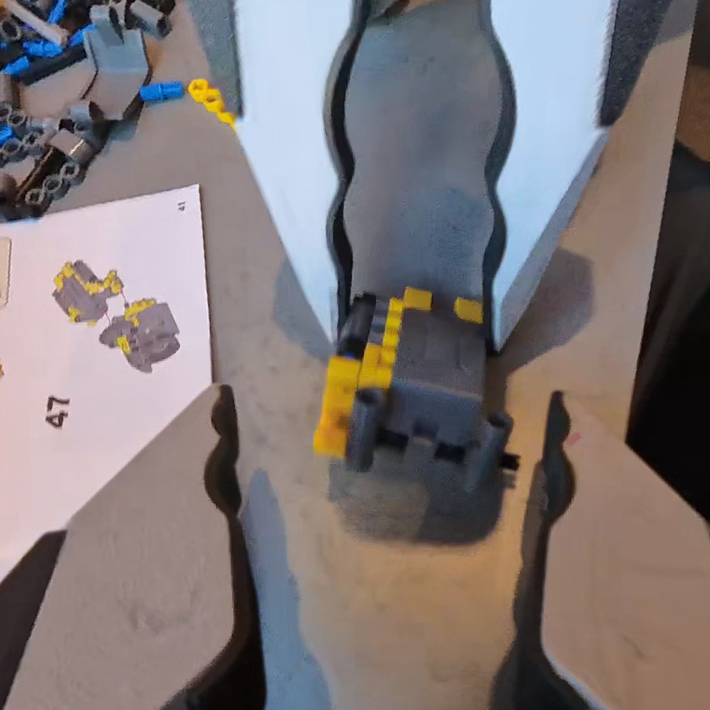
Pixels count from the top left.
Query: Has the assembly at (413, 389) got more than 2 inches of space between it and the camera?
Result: Yep.
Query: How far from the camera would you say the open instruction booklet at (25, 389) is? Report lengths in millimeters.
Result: 205 millimeters.
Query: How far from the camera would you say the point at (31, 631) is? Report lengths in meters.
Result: 0.072 meters.
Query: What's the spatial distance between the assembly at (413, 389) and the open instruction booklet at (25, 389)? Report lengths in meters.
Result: 0.133 meters.
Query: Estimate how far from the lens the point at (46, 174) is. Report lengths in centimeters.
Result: 24.7 centimeters.
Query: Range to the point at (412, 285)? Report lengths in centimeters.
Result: 20.3 centimeters.
